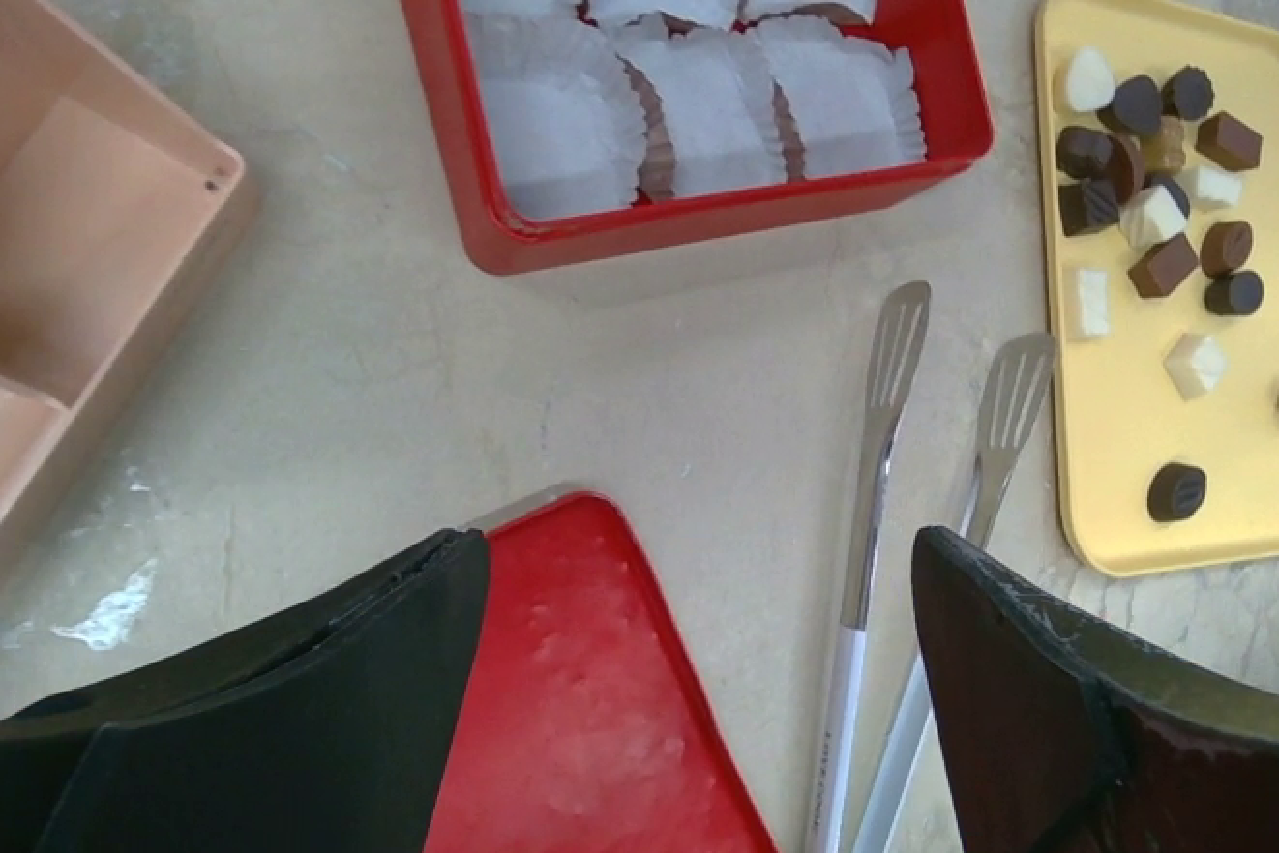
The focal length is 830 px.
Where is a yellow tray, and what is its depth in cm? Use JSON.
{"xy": [1129, 428], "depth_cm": 43.5}
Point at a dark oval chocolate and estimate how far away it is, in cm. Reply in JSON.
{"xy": [1129, 117], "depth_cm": 42.5}
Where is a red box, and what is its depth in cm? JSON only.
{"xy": [513, 244], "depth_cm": 26.1}
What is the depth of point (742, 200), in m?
0.28
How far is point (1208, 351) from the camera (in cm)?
44.3
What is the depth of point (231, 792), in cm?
7.2
